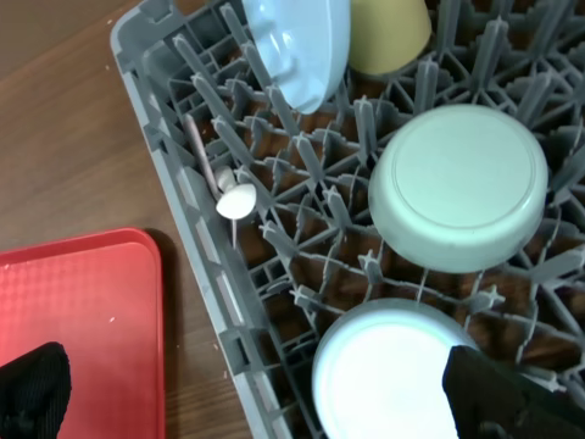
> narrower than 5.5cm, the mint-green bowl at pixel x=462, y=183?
No.
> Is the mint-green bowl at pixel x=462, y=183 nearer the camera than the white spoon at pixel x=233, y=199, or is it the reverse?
The mint-green bowl.
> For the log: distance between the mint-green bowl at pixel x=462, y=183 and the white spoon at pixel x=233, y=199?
152mm.
